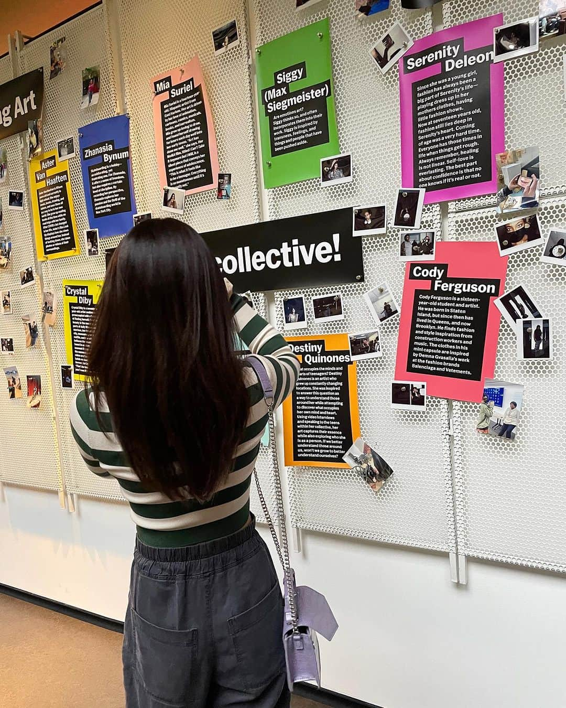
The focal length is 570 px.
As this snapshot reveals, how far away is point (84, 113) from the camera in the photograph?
7.54 ft

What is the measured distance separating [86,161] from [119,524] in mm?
1526

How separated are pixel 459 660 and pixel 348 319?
1.05 meters

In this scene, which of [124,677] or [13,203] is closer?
[124,677]

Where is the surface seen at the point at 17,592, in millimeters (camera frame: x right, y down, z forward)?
(-1413, 1266, 3047)

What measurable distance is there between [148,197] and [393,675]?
1856mm

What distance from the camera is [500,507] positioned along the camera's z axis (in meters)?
1.54

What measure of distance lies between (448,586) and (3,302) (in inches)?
90.5

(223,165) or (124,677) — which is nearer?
(124,677)

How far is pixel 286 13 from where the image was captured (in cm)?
172

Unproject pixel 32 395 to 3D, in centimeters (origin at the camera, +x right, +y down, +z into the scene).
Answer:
(-116, 19, 266)

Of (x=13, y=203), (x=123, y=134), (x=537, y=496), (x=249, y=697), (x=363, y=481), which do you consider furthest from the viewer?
(x=13, y=203)

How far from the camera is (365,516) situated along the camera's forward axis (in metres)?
1.77

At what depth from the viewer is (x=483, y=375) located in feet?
4.95

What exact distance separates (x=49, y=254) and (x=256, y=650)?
2.00m

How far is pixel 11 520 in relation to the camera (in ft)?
9.74

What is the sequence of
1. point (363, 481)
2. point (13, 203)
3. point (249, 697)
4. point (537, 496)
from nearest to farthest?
point (249, 697), point (537, 496), point (363, 481), point (13, 203)

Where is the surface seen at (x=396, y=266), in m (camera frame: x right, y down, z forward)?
(0.32, -0.25, 1.63)

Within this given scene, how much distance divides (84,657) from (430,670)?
1.50m

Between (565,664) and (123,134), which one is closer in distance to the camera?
(565,664)

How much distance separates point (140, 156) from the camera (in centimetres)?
215

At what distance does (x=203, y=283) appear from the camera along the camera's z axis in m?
0.97

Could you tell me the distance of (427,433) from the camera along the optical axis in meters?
1.63
